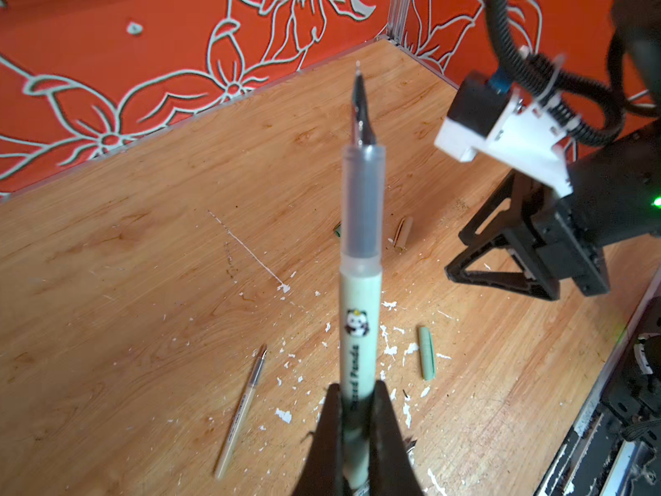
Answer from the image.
range to the spot at pixel (507, 98) (millimetres): 161
the pale green pen at (360, 265) ↔ the spot at pixel (28, 381) distance (millimetres): 455
depth gap the spot at pixel (417, 375) vs the spot at pixel (569, 120) (millimetres): 183
closest to lens, the pale green pen at (360, 265) or the spot at pixel (28, 381): pale green pen at (360, 265)
depth reading for the spot at pixel (261, 270) (millimetres): 401
